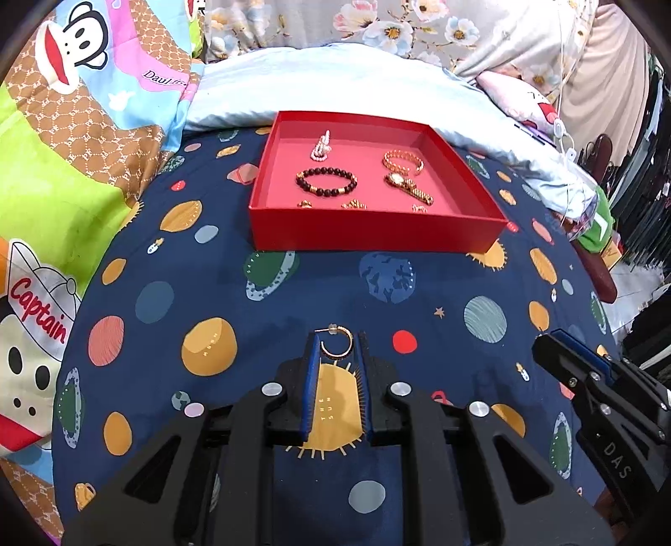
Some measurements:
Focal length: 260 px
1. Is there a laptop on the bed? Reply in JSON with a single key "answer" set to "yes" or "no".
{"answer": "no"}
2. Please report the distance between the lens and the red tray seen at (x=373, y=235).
8.4 in.
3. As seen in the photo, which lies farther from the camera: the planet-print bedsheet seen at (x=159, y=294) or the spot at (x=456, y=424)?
The planet-print bedsheet seen at (x=159, y=294).
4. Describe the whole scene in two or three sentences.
A bed is covered with a dark blue sheet printed with planets and suns, and a red tray holding bracelets and other small jewellery sits on it. A black two-jaw gripper in the foreground holds a shiny gold-coloured hoop. Colourful cartoon fabric lies on the left, floral and pale blue bedding is at the back, and clothes hang on the right.
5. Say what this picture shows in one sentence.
A black gripper holds a gold-coloured ring-shaped piece over a bed, with a red tray of jewellery lying behind it.
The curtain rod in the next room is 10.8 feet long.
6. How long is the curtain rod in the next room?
10.8 feet
